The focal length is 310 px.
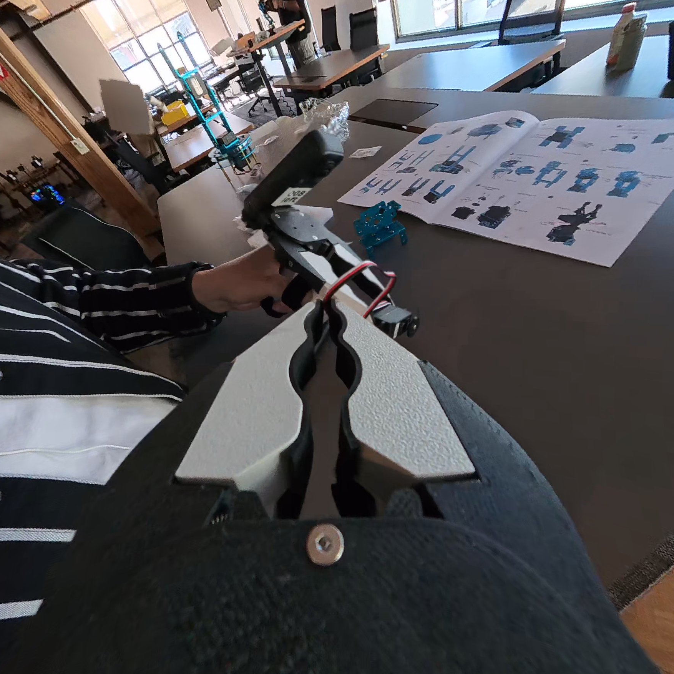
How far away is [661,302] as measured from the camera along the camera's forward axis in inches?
10.42

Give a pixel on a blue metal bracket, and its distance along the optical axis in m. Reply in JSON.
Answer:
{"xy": [380, 223], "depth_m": 0.411}

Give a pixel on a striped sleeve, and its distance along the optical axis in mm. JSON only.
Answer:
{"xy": [121, 295], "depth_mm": 368}

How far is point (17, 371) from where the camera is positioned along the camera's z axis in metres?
0.23

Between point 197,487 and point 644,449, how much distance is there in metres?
0.28

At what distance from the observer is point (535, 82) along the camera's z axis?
2.02 metres

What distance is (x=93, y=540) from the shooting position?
5.4cm

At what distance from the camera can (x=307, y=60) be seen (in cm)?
384.2

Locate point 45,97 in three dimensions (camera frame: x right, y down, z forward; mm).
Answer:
(-2625, -2160, 2659)

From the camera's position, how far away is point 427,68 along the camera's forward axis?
2130mm

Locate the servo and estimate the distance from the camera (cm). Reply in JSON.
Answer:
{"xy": [395, 321], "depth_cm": 28.3}

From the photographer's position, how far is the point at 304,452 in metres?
0.08

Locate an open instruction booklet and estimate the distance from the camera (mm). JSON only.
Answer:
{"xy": [520, 175], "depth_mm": 427}

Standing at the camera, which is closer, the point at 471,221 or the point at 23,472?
the point at 23,472

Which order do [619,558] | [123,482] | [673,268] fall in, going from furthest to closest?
[673,268]
[619,558]
[123,482]

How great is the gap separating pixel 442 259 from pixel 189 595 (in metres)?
0.39

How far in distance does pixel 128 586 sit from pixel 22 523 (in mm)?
218

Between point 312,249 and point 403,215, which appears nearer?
point 312,249

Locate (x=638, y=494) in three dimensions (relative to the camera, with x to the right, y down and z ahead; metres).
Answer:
(0.186, 0.097, 0.199)

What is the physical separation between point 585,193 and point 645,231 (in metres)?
0.09

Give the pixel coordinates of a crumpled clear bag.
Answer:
[327,115]

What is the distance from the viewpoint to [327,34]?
15.237 ft
